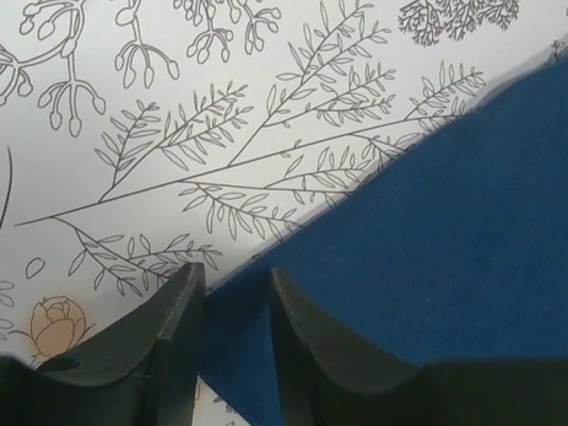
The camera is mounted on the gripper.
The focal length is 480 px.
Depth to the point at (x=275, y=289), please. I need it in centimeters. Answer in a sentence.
The distance from the camera to the point at (x=275, y=289) is 12.2 cm.

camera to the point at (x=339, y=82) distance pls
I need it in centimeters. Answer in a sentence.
The distance from the camera to the point at (x=339, y=82) is 15.6 cm.

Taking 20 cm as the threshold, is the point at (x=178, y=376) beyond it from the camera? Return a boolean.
false

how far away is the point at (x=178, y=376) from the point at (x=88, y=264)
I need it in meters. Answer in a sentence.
From the point at (x=88, y=264) to the point at (x=178, y=376) it is 0.059 m.

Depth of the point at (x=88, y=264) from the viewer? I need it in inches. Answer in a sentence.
Relative to the camera, the point at (x=88, y=264) sits at a depth of 5.5 in.

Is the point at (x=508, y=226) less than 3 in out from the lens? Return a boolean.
false

